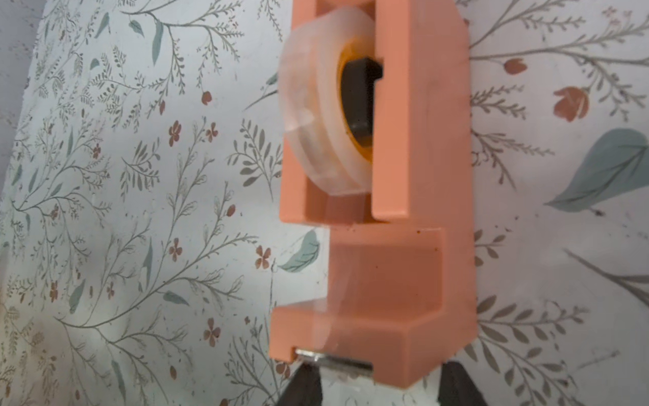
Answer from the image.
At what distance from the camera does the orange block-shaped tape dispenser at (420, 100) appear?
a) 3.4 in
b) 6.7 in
a
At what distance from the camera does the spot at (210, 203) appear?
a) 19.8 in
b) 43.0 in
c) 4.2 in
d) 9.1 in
d
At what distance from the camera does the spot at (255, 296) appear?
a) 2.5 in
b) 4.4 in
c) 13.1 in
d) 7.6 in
d
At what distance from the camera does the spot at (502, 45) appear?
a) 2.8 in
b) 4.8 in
b
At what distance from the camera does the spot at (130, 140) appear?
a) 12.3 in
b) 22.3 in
a
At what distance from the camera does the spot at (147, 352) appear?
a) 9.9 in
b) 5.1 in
a
